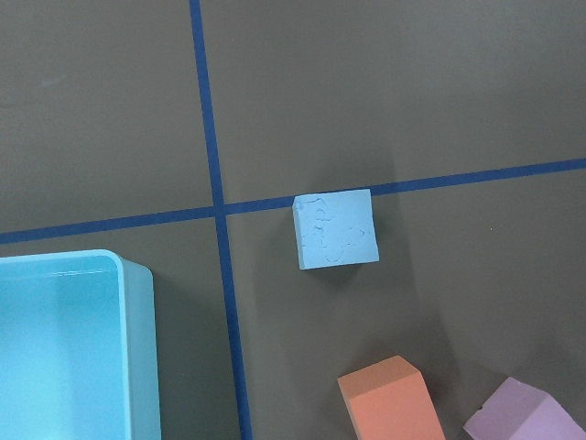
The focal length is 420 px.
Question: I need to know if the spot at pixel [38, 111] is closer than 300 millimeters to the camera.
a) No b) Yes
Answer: a

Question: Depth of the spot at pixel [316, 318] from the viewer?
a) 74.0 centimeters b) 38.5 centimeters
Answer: b

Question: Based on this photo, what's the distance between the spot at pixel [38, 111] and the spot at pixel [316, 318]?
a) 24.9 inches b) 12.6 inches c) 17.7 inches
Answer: b

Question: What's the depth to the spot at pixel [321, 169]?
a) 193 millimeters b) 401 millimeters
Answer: b

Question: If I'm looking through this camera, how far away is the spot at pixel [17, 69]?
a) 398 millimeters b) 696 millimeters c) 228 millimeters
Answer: a

